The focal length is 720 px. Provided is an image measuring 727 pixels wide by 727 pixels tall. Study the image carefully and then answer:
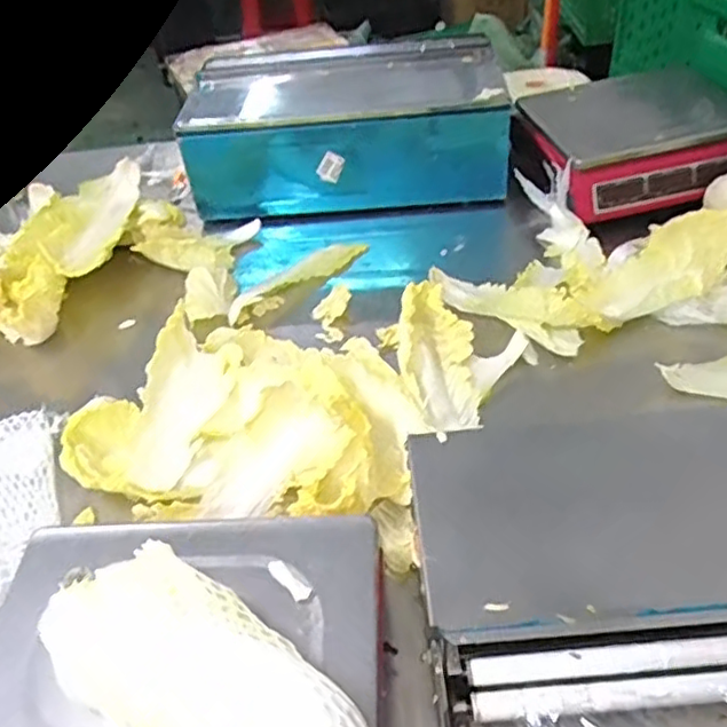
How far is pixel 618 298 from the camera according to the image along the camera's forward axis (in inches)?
34.77

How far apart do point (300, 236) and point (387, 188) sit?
0.156 metres

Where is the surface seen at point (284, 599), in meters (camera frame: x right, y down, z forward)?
(-0.060, 0.179, 0.547)

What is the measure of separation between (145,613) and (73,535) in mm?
145

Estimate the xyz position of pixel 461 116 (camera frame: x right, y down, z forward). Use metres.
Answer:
(0.139, -0.349, 1.018)

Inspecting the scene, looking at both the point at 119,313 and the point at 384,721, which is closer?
the point at 384,721

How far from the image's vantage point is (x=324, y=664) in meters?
0.504

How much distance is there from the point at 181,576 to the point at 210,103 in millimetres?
879

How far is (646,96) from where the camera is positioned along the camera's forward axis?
3.527 feet

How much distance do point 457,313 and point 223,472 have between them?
363mm

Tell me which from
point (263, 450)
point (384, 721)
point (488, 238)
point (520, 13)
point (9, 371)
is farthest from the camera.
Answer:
point (520, 13)

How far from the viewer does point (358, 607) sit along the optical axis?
53.3 cm

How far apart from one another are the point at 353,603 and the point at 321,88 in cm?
87.4

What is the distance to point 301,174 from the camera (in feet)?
3.777

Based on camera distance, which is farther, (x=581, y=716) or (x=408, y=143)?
(x=408, y=143)

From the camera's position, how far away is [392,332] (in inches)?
35.60

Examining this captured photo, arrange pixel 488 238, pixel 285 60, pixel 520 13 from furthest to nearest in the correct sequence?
pixel 520 13
pixel 285 60
pixel 488 238

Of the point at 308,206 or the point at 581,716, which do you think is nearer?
the point at 581,716

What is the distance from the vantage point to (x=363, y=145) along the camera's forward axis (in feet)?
3.551

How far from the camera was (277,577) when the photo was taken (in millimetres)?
560

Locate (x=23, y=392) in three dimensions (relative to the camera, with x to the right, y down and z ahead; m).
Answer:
(-0.447, 0.038, 0.947)

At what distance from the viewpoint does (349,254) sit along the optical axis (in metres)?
1.035

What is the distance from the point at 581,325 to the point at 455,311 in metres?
0.153
